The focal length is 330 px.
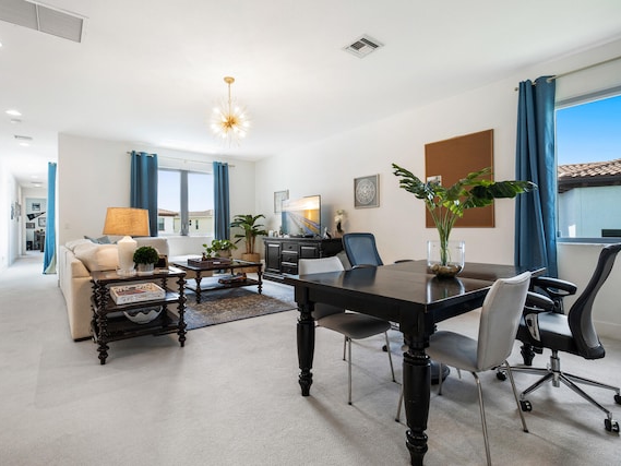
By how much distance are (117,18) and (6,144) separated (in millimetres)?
6030

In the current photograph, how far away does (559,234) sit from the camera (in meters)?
3.46

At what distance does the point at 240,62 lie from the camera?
11.2 feet

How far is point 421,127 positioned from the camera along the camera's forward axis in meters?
4.68

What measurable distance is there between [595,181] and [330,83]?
2966 mm

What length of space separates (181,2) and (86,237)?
15.4ft

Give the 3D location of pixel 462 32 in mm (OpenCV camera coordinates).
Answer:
(1339, -1774, 2925)

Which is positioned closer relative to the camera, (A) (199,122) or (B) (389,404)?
(B) (389,404)

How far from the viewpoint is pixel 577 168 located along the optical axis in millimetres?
3412

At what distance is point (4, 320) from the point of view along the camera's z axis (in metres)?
3.72

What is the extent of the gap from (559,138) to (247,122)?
13.3 feet

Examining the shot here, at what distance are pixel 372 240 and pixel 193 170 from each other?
205 inches

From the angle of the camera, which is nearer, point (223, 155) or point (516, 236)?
point (516, 236)

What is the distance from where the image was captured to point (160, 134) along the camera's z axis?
5.95 metres

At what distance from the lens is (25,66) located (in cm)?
342

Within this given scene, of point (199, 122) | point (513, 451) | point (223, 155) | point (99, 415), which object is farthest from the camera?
point (223, 155)

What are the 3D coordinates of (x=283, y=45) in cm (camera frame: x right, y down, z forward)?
(-26, -176, 309)

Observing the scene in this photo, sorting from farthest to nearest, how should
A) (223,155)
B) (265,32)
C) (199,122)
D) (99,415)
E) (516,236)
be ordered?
(223,155) > (199,122) > (516,236) > (265,32) > (99,415)

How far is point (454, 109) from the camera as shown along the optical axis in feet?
14.1

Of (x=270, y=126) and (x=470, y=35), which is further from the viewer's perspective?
(x=270, y=126)

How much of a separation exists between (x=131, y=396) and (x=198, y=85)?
3.37 metres

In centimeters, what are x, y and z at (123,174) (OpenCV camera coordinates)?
(-365, -115, 642)

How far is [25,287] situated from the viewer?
5.73m
